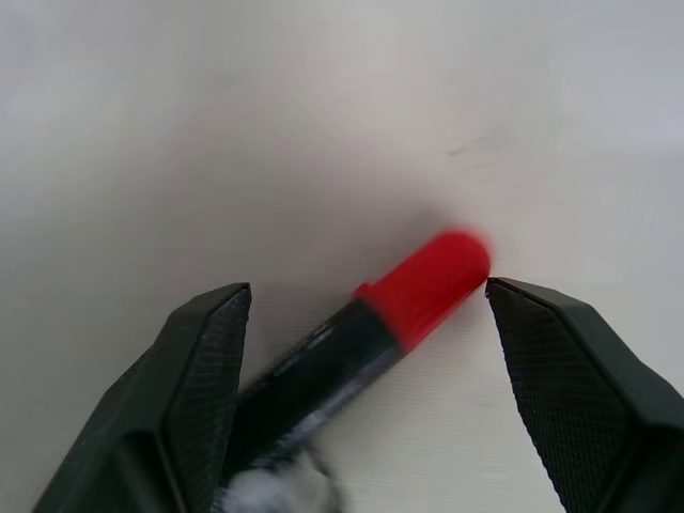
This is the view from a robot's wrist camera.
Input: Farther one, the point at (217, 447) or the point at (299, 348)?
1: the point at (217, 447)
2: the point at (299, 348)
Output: 2
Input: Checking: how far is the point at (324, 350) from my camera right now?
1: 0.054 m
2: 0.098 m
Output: 2
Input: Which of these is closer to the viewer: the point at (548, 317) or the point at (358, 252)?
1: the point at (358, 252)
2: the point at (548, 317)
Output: 2
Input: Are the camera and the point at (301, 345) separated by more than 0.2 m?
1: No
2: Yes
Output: 1
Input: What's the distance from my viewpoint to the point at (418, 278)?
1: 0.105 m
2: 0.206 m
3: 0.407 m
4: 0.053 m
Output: 1
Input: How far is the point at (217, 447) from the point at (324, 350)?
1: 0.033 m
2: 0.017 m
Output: 1
